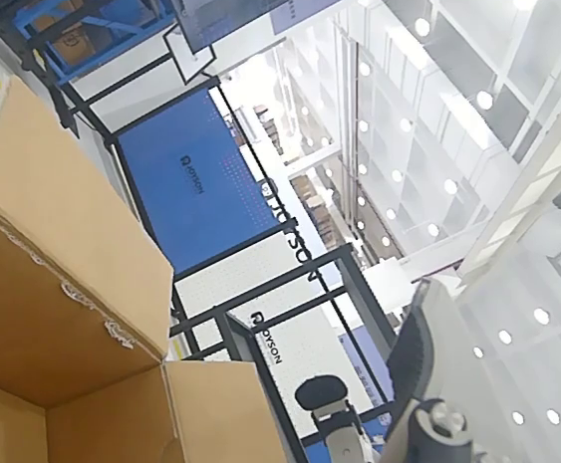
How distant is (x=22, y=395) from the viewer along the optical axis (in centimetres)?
46.3

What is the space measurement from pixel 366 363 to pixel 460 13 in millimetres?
5125

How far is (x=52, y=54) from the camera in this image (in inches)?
116.99

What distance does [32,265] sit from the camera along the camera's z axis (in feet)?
1.093

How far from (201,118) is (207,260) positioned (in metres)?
1.160

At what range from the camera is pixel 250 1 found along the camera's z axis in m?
2.990

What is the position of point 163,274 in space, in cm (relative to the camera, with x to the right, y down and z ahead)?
(-13.7, 5.0, 55.1)

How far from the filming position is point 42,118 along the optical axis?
367 mm

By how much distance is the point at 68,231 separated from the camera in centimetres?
37.0

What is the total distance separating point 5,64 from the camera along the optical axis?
2.510m

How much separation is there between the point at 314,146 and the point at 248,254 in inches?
147.58

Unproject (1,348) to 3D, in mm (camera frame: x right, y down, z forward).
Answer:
(-252, 107, 391)

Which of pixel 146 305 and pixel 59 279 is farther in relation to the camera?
pixel 146 305

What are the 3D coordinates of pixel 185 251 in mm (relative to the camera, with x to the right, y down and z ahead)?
(-689, 144, 3456)

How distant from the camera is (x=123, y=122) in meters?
3.816

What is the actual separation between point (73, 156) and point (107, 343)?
182 millimetres

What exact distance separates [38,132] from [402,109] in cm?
702.5

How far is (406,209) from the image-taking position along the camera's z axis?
7406 millimetres

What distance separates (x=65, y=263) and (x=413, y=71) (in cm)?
704.9
